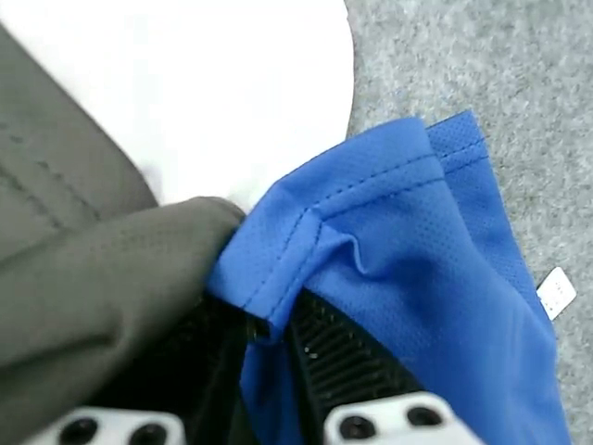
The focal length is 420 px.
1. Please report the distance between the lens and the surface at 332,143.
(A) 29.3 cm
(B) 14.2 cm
B
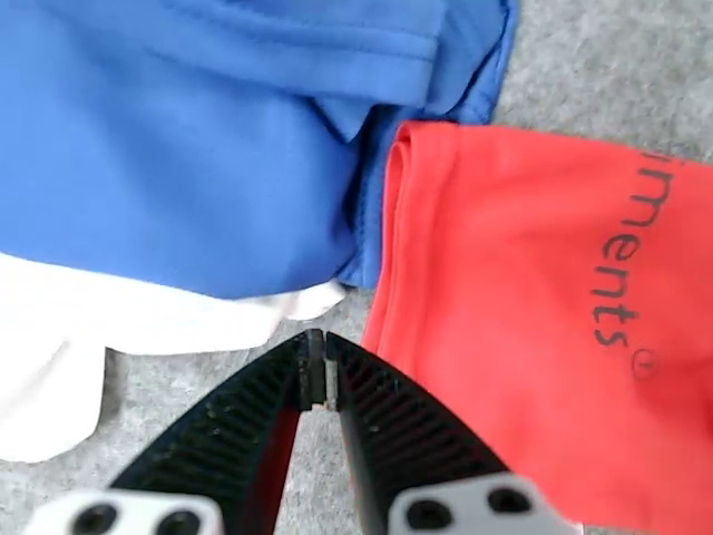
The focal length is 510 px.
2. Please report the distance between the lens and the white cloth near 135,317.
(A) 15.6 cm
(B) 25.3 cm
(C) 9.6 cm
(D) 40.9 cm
A
